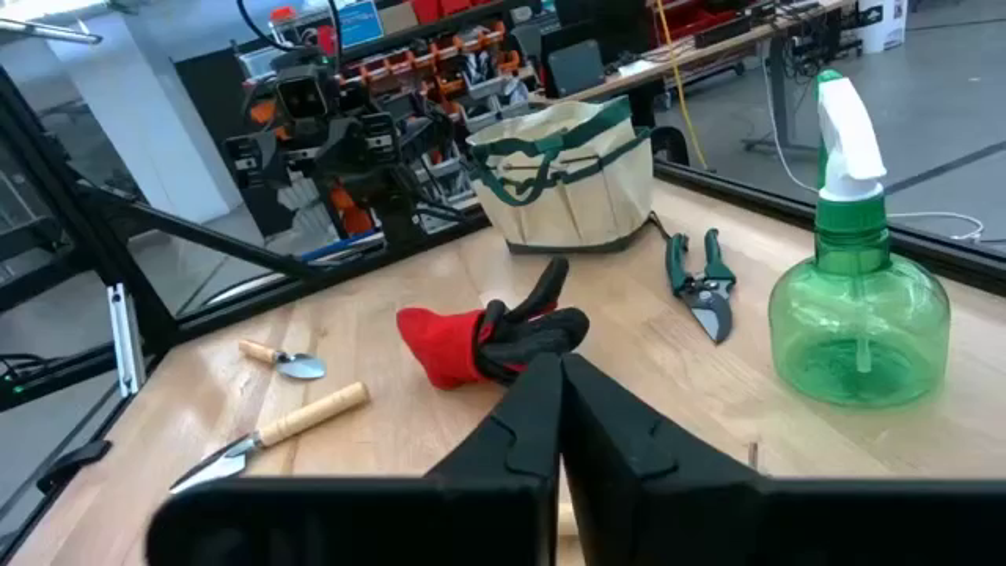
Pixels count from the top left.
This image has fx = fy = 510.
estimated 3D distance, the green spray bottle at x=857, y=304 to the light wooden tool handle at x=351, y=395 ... 14.5 inches.
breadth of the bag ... 7.9 inches.
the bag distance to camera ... 19.6 inches.
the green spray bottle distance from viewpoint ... 10.5 inches.
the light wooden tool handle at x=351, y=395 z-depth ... 17.0 inches.
